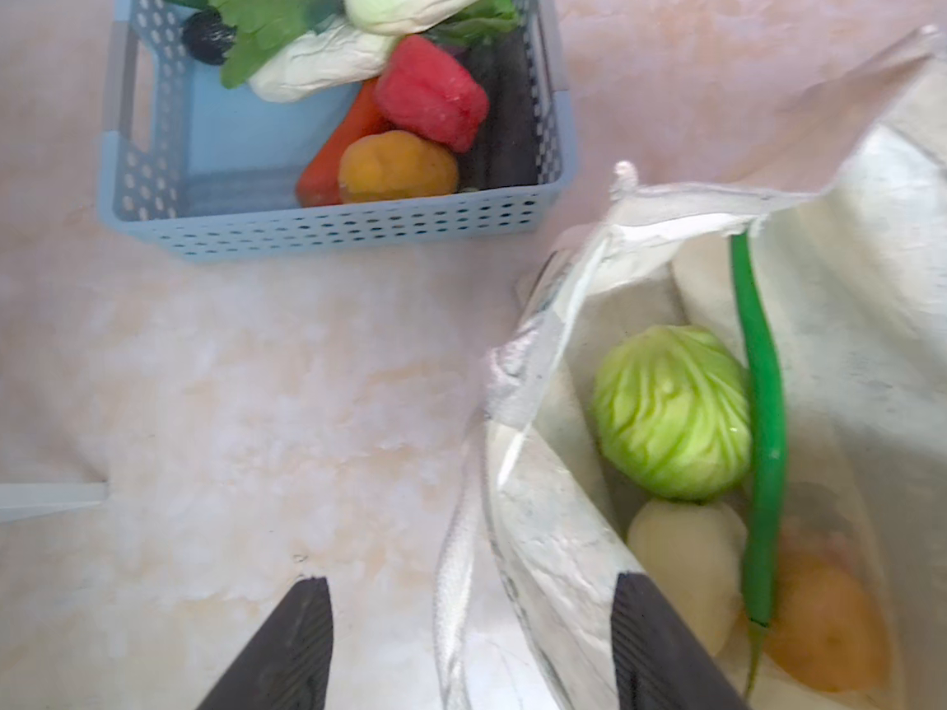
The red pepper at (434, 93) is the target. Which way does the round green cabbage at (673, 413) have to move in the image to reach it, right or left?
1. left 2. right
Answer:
1. left
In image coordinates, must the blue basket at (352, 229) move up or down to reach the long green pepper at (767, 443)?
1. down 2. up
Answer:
1. down
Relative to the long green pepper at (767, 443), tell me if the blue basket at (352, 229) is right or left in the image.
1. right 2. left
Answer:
2. left
